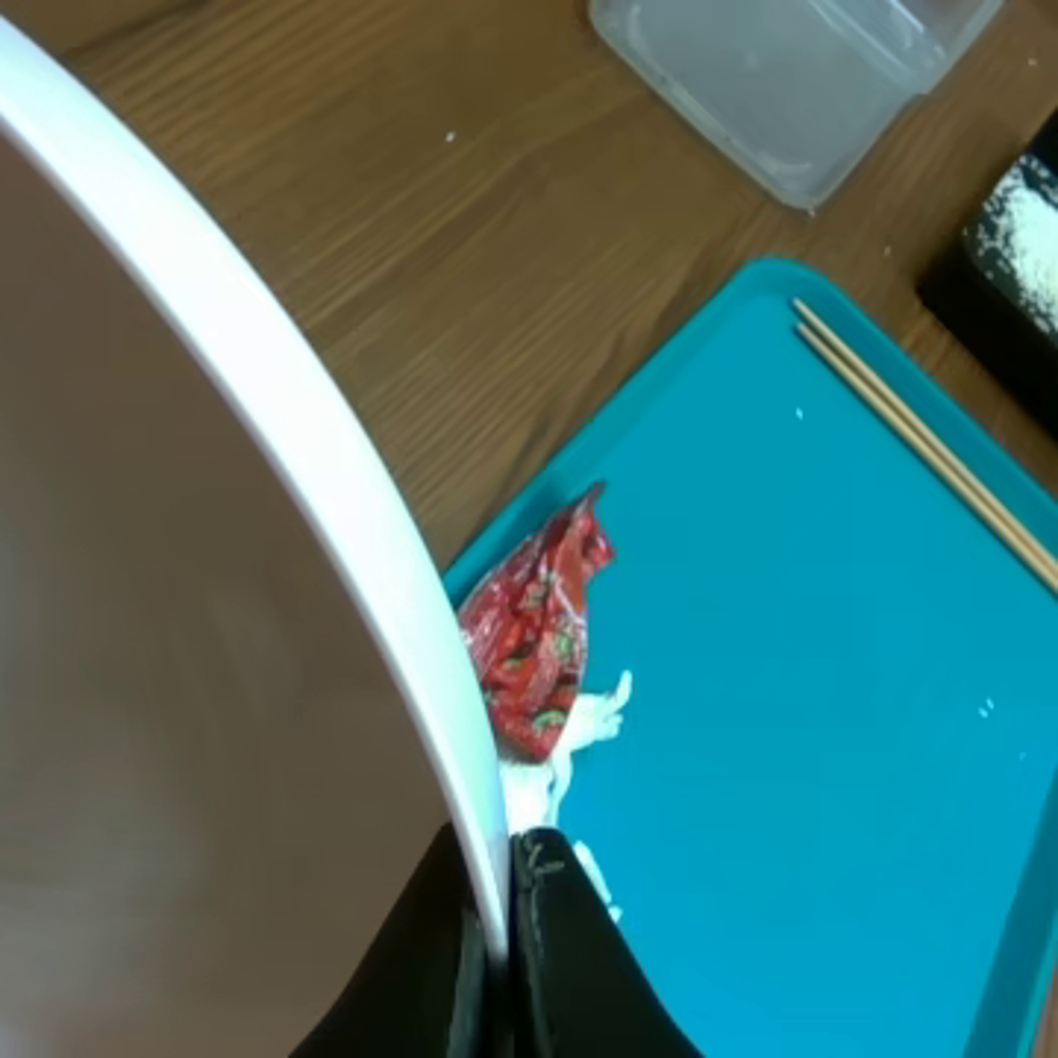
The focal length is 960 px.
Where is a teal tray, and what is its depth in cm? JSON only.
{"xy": [836, 806], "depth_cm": 41.0}
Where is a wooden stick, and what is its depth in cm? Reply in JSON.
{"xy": [1006, 530], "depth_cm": 52.8}
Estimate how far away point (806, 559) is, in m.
0.462
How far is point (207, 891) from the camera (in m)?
0.147
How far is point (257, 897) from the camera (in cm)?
14.2
